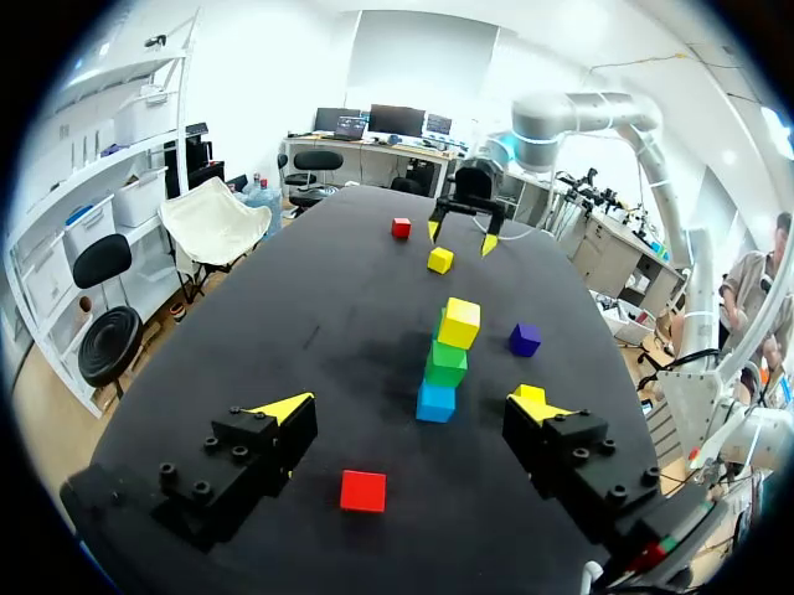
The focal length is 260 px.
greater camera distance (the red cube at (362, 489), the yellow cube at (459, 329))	The yellow cube
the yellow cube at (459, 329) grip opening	3.1 cm
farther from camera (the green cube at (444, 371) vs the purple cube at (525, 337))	The purple cube
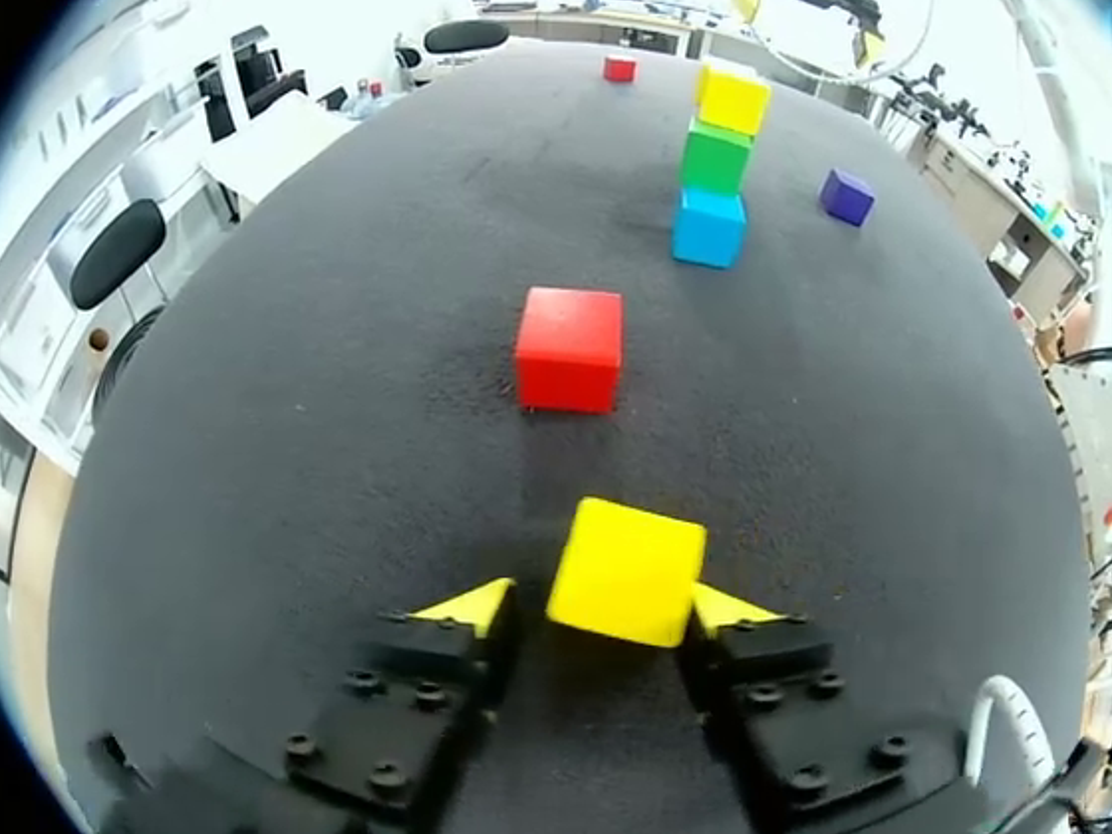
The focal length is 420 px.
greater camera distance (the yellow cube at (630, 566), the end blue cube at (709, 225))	The end blue cube
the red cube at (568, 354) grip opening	3.1 cm
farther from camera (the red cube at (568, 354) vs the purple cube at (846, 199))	The purple cube
